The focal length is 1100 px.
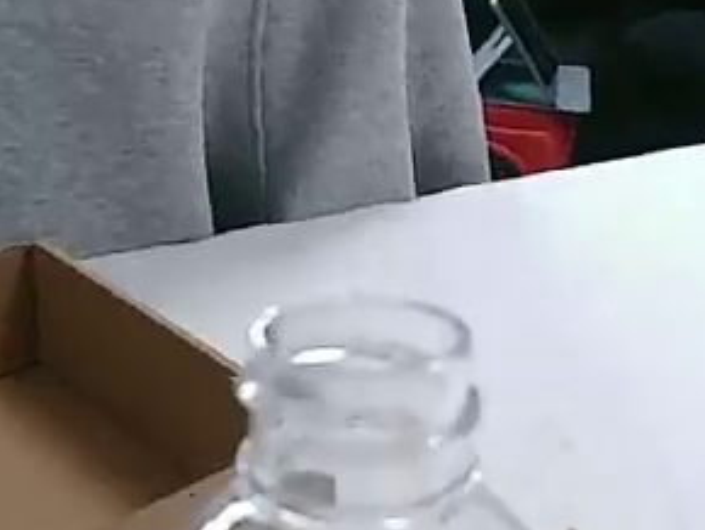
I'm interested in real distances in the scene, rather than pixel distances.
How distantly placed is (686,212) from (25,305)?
0.36 m

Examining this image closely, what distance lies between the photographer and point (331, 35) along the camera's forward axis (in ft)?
1.75

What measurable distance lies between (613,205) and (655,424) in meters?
0.23

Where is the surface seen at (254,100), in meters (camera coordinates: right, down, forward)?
(-0.047, -0.078, 0.533)

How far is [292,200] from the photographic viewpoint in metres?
0.56

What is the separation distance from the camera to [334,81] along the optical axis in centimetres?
54.2

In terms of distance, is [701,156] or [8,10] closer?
[8,10]

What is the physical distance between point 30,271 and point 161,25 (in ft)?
0.40

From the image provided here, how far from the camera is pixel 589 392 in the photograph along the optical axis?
0.43 m

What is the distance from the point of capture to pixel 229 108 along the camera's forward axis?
526mm

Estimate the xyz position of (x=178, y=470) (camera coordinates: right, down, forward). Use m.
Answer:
(-0.060, 0.070, 0.370)

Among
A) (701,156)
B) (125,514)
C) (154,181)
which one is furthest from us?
(701,156)

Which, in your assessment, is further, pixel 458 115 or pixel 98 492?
pixel 458 115

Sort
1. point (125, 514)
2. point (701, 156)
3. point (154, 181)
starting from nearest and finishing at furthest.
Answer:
point (125, 514), point (154, 181), point (701, 156)

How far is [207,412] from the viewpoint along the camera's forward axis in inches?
13.89

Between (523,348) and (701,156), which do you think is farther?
(701,156)

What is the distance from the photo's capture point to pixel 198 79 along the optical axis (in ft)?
1.62

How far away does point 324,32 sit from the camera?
0.53 m

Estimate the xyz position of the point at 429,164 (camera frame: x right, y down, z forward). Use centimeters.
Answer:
(4.0, -5.3, 59.2)

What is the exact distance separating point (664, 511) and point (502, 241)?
0.22 meters

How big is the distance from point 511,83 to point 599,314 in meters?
1.39

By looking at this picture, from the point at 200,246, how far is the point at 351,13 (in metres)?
0.13

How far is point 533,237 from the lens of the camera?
56.9cm
